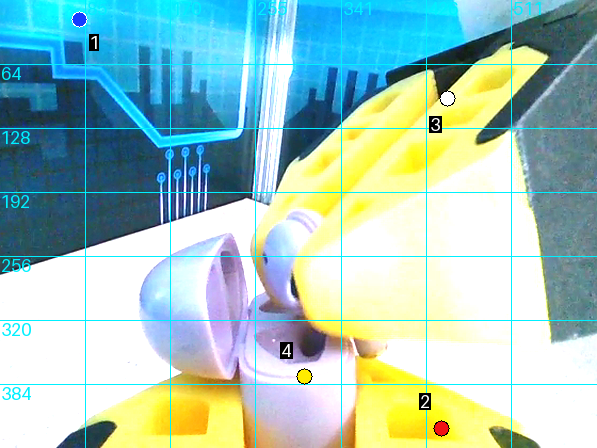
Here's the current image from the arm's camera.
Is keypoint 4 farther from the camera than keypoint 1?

No.

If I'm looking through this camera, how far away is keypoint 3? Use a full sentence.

The z-distance from the camera to keypoint 3 is 8.1 cm.

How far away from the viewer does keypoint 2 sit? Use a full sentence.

Keypoint 2 is at a depth of 6.5 cm.

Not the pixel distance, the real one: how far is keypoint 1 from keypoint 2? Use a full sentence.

Keypoint 1 and keypoint 2 sit about 63.2 cm from each other.

